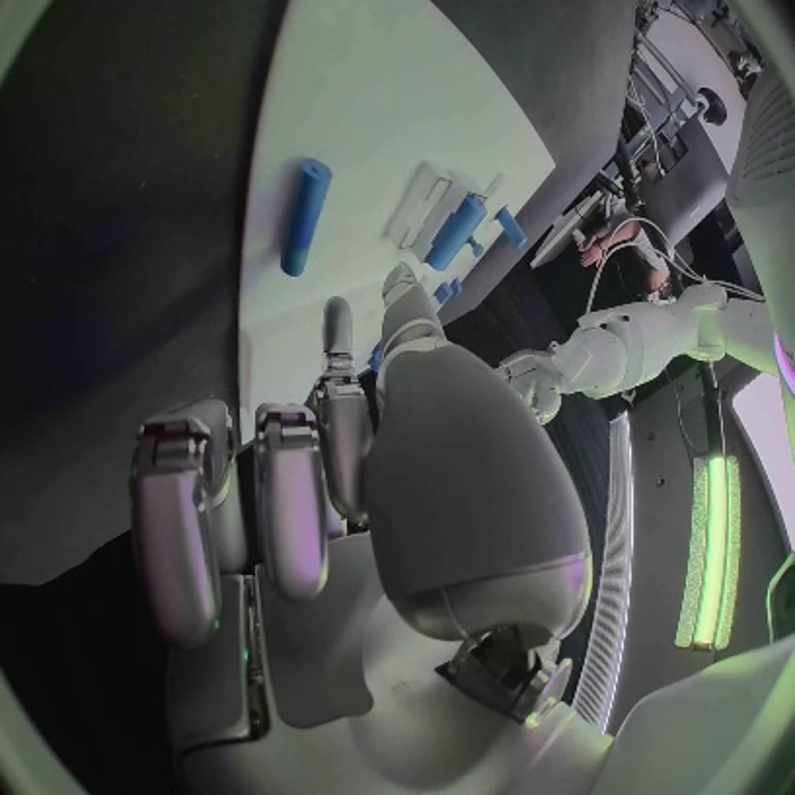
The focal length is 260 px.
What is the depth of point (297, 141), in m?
0.089
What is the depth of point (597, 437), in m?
2.177
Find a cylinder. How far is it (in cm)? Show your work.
Pixel: (302, 215)
Opposite edges: (294, 274), (318, 162)
Size in pixels = sqrt((318 - 294)^2 + (274 - 162)^2) = 115 px
Real size: about 4.7 cm
Depth = focal length * real size / size in pixels = 260 * 4.7 / 115 = 10.6 cm
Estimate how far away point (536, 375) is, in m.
0.371
